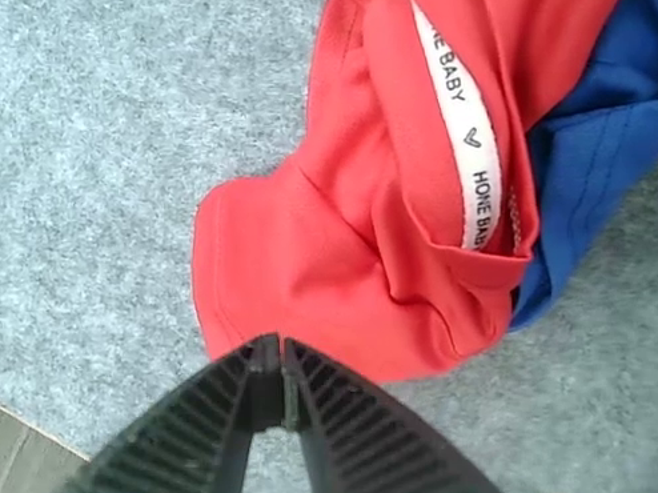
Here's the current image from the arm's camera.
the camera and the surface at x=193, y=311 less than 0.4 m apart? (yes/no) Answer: Yes.
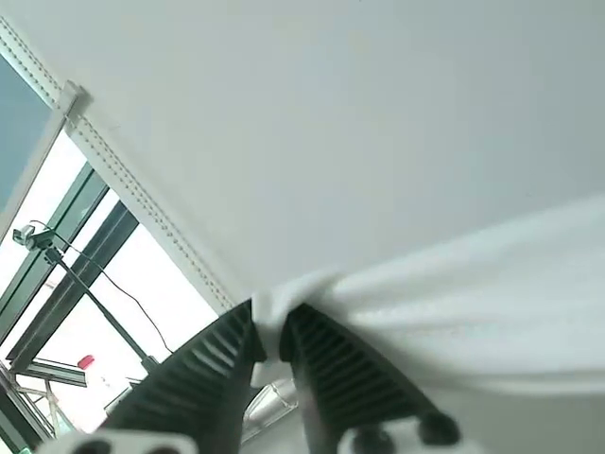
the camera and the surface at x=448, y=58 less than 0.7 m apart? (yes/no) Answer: Yes.
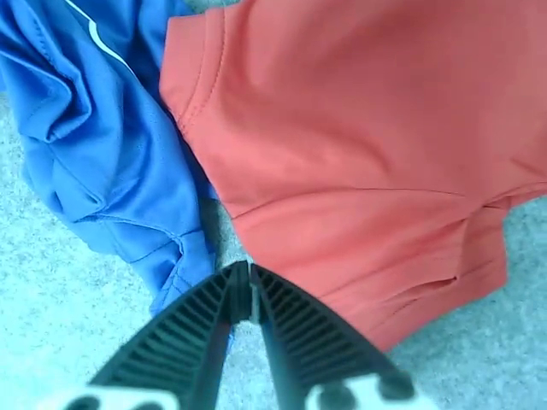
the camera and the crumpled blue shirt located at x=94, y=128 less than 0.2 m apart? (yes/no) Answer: Yes.
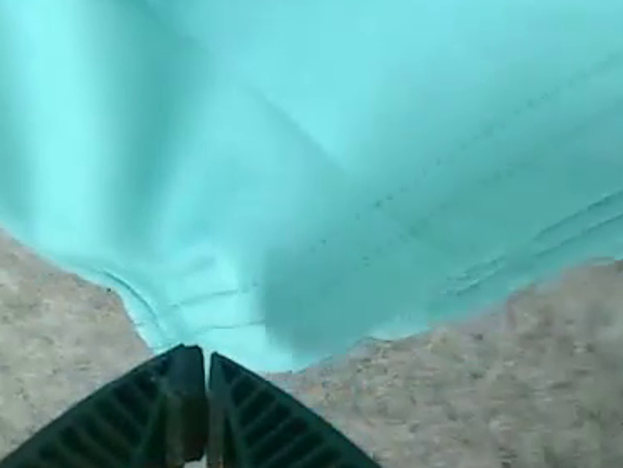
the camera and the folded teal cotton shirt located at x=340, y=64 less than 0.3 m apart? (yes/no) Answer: Yes.
